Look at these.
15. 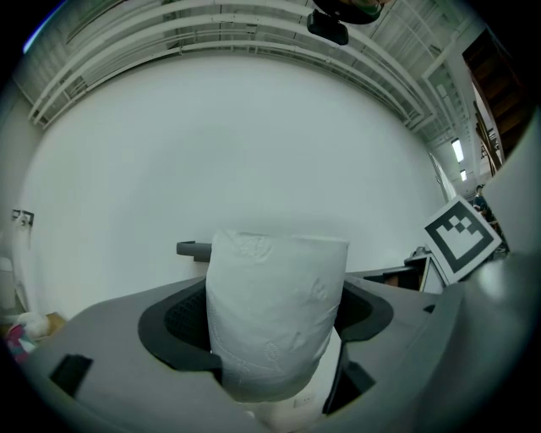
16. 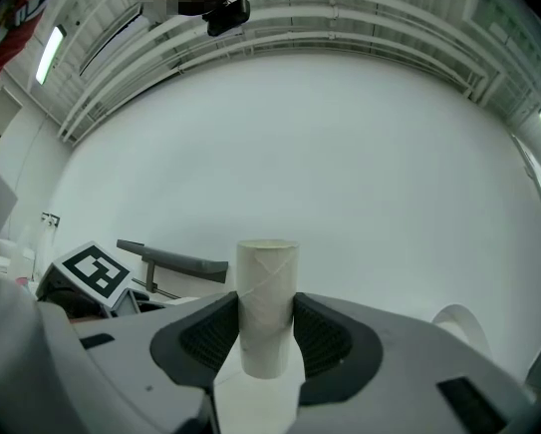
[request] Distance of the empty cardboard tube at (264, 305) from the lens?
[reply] ~9.3cm
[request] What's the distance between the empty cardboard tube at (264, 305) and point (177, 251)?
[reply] ~35.8cm
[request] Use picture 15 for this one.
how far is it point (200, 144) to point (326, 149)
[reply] ~44.2cm
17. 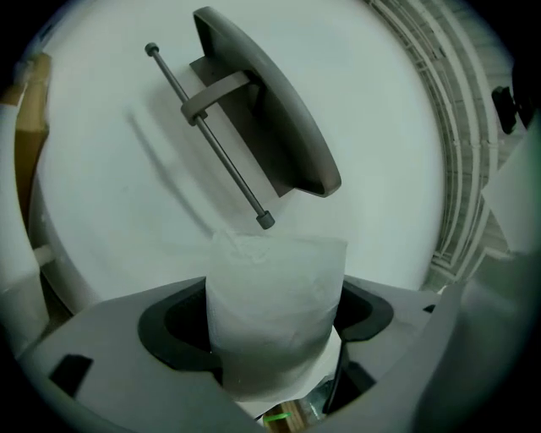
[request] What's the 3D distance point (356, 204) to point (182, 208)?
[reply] ~32.6cm
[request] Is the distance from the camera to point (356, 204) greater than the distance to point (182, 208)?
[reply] Yes
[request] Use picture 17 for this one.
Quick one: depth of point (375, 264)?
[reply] ~32.6cm
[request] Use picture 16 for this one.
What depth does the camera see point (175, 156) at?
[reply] ~47.0cm
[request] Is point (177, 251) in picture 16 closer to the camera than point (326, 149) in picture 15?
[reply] Yes
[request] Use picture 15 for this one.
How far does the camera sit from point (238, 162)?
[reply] ~35.1cm
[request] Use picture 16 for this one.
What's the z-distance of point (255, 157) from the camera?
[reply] ~39.6cm
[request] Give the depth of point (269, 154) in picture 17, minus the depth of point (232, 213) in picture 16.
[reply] -18.1cm
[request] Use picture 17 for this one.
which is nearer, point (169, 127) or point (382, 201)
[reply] Point (169, 127)
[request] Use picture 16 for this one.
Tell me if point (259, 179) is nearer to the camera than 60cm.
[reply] Yes
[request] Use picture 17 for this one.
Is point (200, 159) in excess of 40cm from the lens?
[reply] No
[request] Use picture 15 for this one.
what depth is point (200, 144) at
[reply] ~34.1cm
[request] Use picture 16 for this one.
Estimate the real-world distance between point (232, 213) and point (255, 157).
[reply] ~16.9cm
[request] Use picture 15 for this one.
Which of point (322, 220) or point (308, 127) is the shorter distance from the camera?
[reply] Point (322, 220)
